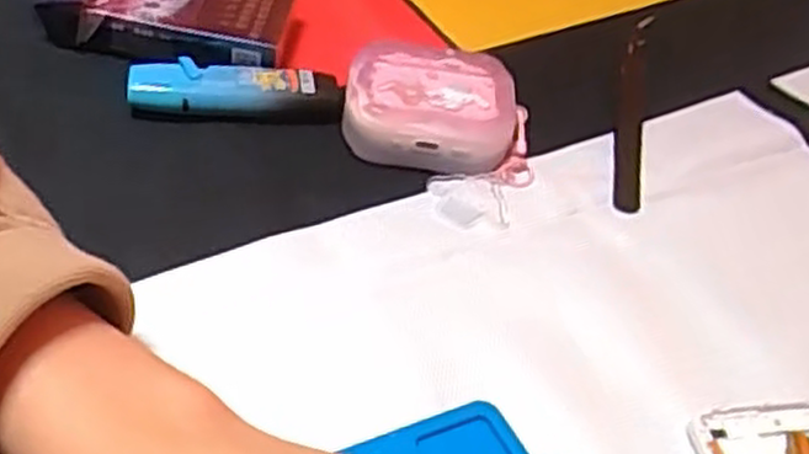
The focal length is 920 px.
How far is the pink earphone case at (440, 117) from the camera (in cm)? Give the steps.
Edges: (343, 108), (518, 108)
Actual size ≈ 6.9 cm
Apparent size = 518 − 343 = 175 px
Distance from the camera = focal length × actual size ÷ apparent size = 920 × 6.9 ÷ 175 = 36.3 cm
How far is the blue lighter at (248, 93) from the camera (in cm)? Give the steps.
Edges: (126, 83), (343, 97)
Actual size ≈ 8.8 cm
Apparent size = √((343 − 126)² + (97 − 83)²) = 217 px
Distance from the camera = focal length × actual size ÷ apparent size = 920 × 8.8 ÷ 217 = 37.3 cm
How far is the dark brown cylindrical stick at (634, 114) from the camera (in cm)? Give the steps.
Edges: (637, 20), (623, 213)
Actual size ≈ 8.2 cm
Apparent size = √((637 − 623)² + (213 − 20)²) = 194 px
Distance from the camera = focal length × actual size ÷ apparent size = 920 × 8.2 ÷ 194 = 38.9 cm
